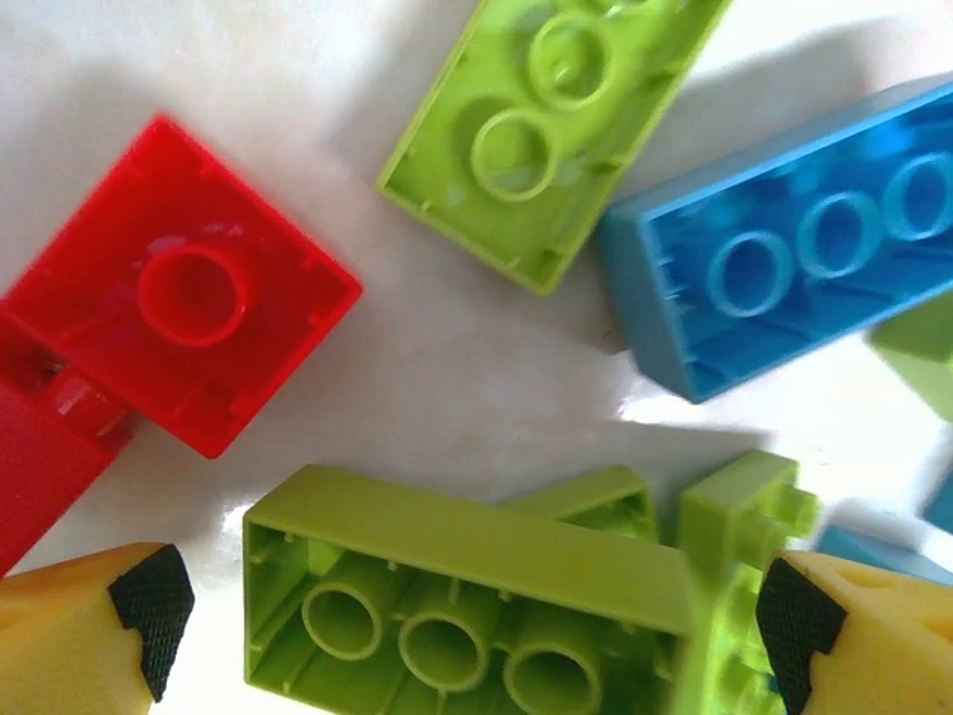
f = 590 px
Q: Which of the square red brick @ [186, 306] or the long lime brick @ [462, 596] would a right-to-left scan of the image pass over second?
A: The square red brick.
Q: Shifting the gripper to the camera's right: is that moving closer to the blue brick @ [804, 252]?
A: Yes.
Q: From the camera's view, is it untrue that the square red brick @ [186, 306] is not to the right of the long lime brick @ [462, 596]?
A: No.
